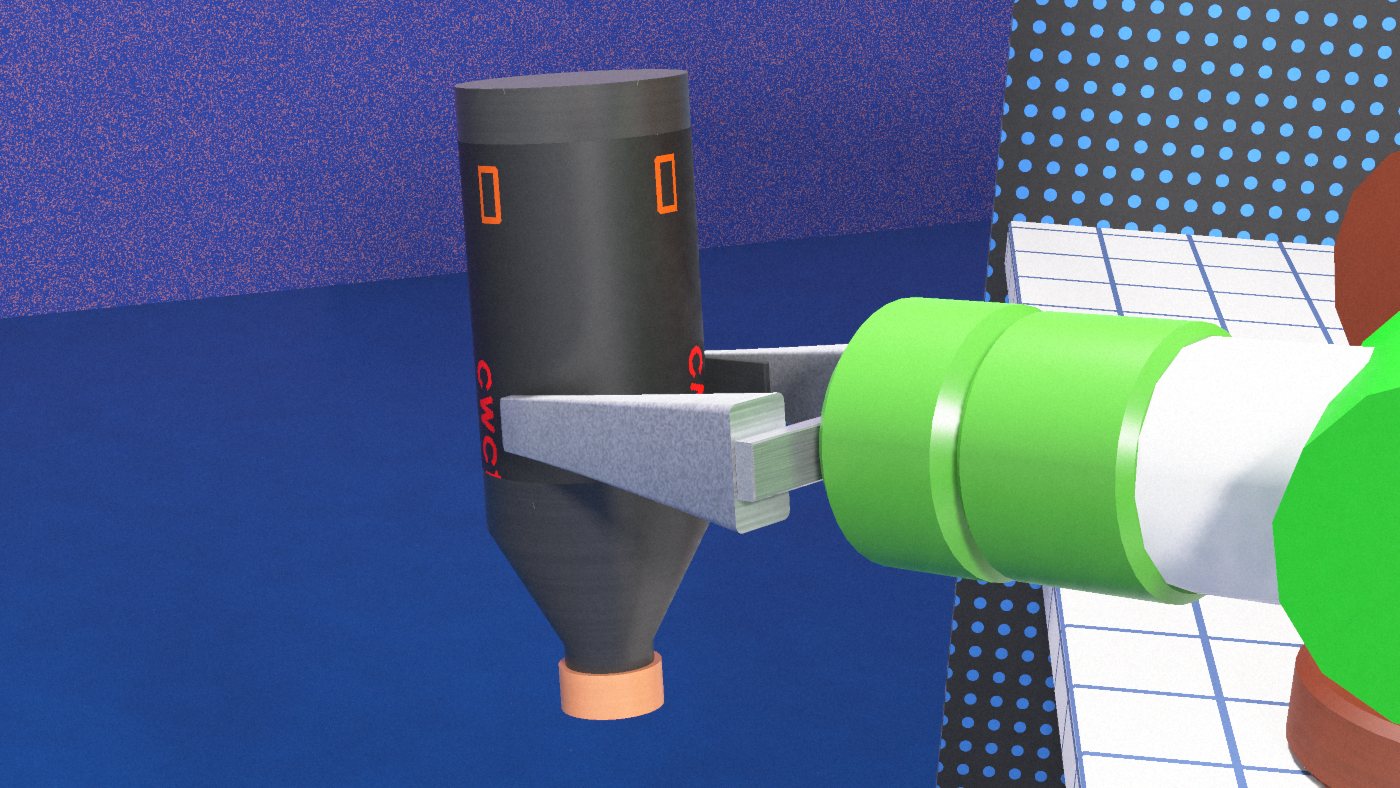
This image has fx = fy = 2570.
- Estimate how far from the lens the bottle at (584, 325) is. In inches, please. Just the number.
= 27.4
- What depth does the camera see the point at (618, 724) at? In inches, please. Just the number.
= 95.3
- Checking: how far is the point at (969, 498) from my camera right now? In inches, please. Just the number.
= 23.9
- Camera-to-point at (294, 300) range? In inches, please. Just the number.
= 143.2
